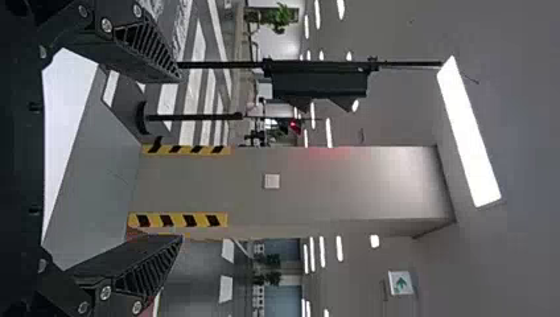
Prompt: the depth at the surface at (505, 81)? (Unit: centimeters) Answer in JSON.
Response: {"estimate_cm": 185.3}

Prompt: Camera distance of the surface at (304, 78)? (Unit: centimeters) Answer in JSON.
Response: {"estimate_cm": 209.6}

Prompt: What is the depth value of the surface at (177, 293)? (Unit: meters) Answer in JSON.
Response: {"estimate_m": 3.516}

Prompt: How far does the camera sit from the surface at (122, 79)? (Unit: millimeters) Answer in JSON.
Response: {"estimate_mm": 2228}

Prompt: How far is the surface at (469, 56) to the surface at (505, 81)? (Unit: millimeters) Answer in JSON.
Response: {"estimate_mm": 441}

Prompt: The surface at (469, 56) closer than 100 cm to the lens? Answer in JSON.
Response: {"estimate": false}

